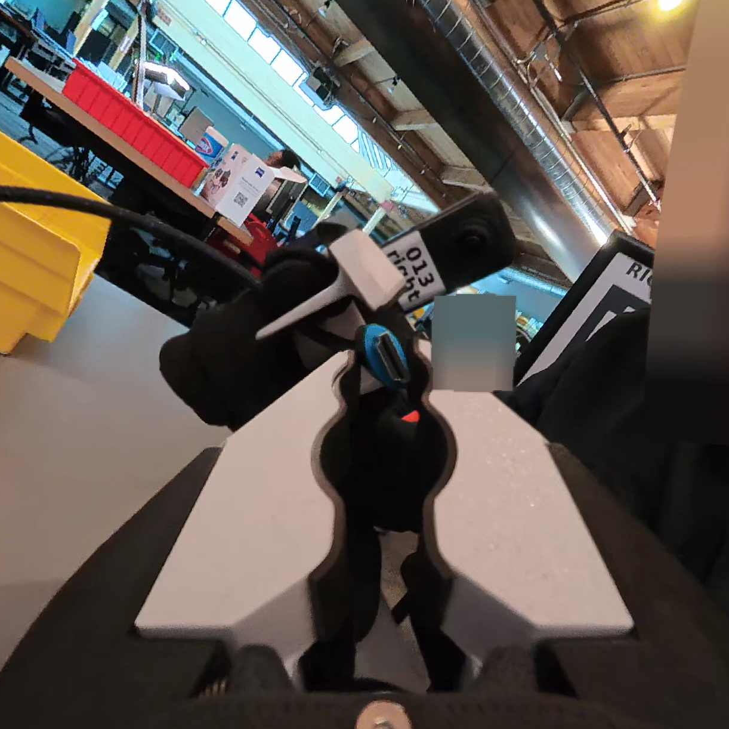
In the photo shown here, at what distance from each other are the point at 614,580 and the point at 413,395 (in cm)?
7.3

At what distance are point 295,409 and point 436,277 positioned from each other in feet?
0.665

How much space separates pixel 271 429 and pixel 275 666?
0.162ft

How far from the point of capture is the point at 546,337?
2.537 feet

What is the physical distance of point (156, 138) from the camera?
1578 millimetres

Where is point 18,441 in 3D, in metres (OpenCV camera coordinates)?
(-0.208, 0.048, 0.298)

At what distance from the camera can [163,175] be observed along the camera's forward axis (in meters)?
1.541

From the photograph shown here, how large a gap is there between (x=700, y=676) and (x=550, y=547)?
23mm

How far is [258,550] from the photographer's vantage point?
7.2 centimetres

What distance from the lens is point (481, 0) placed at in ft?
12.513

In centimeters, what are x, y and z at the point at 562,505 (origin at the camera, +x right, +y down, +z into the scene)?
(3.3, 2.4, 7.8)

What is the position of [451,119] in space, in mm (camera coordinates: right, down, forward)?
(760, -2094, 4277)

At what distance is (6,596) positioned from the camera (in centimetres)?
21.3

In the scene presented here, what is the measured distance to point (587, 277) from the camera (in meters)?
0.753

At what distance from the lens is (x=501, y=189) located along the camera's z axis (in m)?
4.622

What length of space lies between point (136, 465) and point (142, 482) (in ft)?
0.062

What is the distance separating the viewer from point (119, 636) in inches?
2.40

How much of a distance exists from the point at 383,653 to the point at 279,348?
255mm
